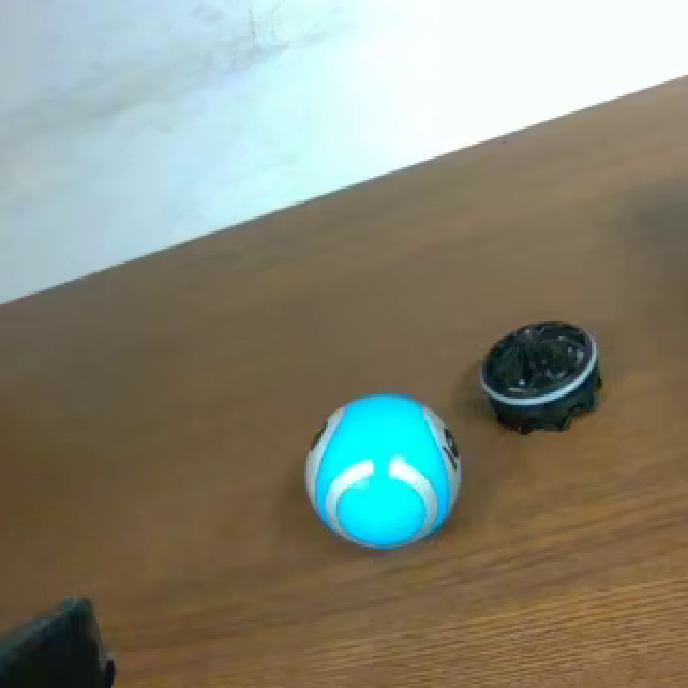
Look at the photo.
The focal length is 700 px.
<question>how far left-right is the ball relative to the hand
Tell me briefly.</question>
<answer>For the ball: 2.2 cm to the left.</answer>
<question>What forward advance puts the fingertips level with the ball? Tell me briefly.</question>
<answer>About 14.1 cm.</answer>
